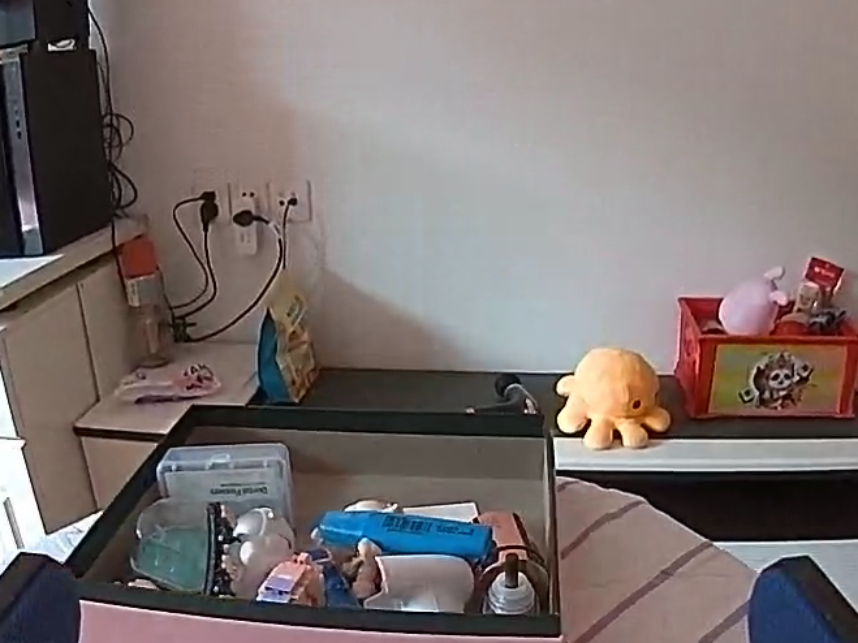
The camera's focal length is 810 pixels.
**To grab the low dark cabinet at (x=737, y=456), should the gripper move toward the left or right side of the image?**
Right

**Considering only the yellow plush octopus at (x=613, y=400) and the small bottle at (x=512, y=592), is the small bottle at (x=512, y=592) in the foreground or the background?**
The foreground

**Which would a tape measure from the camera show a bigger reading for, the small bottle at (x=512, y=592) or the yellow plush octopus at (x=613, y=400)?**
The yellow plush octopus

